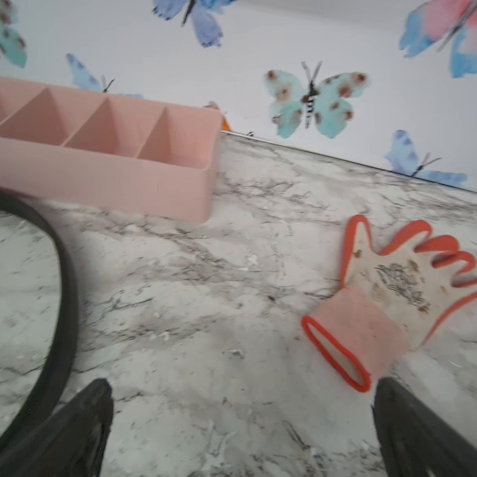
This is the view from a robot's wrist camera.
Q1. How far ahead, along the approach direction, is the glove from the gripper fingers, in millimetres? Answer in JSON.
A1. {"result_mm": 145}

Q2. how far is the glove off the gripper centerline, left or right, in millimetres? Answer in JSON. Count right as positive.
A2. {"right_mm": 150}

